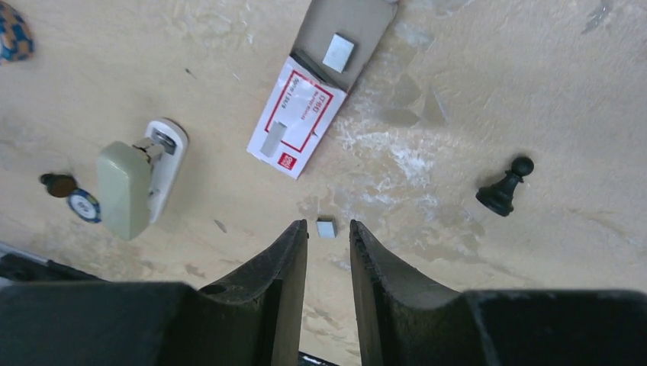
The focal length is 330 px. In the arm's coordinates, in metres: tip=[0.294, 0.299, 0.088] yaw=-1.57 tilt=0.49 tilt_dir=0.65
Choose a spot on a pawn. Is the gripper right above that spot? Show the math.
Pawn: at (495, 194)
Where the gripper would land: (363, 179)
Error right in the picture ≈ 0.077 m
Error up in the picture ≈ 0.006 m (measured in the arm's xy plane; from this camera angle, the point appears below the landing spot)
Picture right, in the arm's axes = (cos(yaw), sin(yaw)) = (cos(-1.57), sin(-1.57)) = (0.001, -1.000)
Picture up, in the arm's axes = (-sin(yaw), cos(yaw)) = (1.000, 0.001)
Move = error right * picture right + error up * picture up = 0.077 * (0.001, -1.000) + 0.006 * (1.000, 0.001) = (0.006, -0.077) m
Target = tip + move = (0.294, 0.299) + (0.006, -0.077) = (0.300, 0.222) m
Length of the move = sqrt(0.006^2 + (-0.077)^2) = 0.077 m
Lined up (within 0.02 m)? 0.077 >= 0.02, so no
